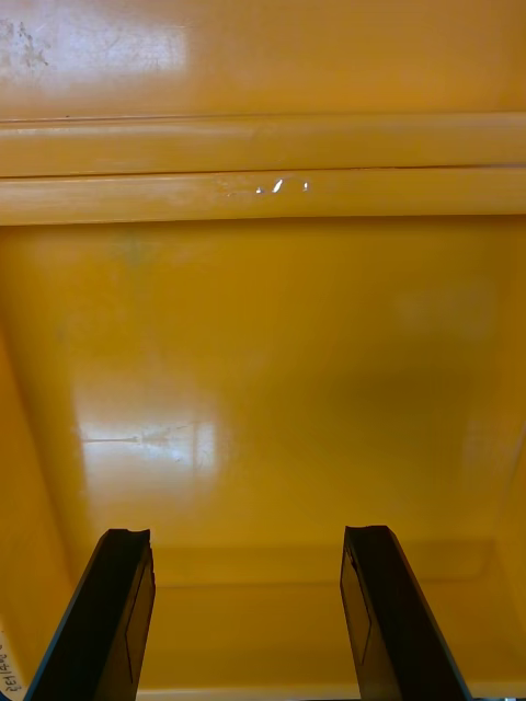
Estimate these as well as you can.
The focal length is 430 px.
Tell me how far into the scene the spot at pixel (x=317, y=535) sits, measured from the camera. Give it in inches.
11.6 in or so.

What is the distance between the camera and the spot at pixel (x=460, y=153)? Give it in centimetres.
Looks like 13.8 cm.

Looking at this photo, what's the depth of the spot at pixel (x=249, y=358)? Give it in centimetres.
It's roughly 23.8 cm from the lens.

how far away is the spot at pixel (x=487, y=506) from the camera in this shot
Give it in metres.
I'd say 0.285 m.

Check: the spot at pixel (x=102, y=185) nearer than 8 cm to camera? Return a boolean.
False

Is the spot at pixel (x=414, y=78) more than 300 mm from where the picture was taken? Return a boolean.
False

